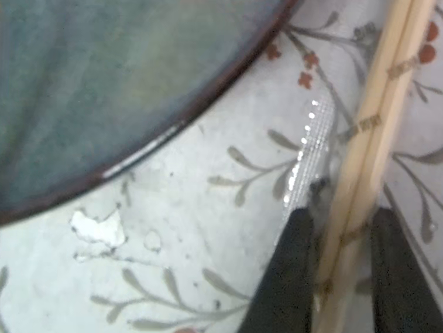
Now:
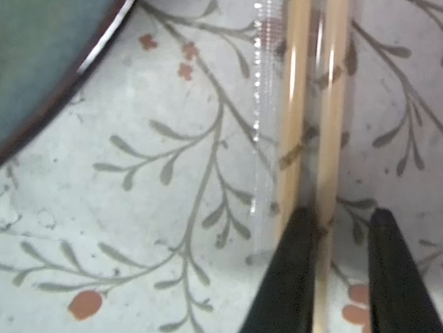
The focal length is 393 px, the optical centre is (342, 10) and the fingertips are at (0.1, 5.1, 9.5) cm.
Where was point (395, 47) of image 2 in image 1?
out of view
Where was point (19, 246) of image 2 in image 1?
[120, 274]
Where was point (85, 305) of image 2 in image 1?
out of view
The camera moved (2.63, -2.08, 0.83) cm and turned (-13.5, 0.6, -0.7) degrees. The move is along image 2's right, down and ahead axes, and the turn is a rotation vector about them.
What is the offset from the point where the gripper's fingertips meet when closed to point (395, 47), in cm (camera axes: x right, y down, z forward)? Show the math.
Same point in image 1: out of view, so can't triangulate
Estimated depth ≈ 9.1 cm
Right of the camera = (x - centre x) × depth / focal length = (395 - 342) × 9.1 / 393 = 1.2 cm
Down from the camera = (y - centre y) × depth / focal length = (47 - 10) × 9.1 / 393 = 0.9 cm
From the fingertips = (right, down, depth) - fingertips = (1.2, 0.9, 9.1) - (0.1, 5.1, 9.5) = (1.1, -4.2, -0.4) cm
Is that point where the fingertips would close? no
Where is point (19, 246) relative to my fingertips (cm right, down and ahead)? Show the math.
Same point in image 1: (120, 274)
Lens distortion: small
With the camera's turn undone = (120, 274) rotated by (13.5, -0.6, 0.7) degrees = (138, 155)
Parallax in x = 138 - 19 = 119 px
Pixels from centre = 138 - 342 = -204 px
Depth = (focal length × move right - pixels from centre × move ahead) / parallax = (393 × 2.63 - (-204) × 0.83) / 119 = (1033.59 - (-169.32)) / 119 = 1202.91 / 119 = 10.1 cm
Right of the camera ≈ -8.3 cm
Down from the camera ≈ 5.7 cm
From the fingertips = (right, down, depth) - fingertips = (-8.3, 5.7, 10.1) - (0.1, 5.1, 9.5) = (-8.4, 0.6, 0.6) cm
Is that point where the fingertips would close? no
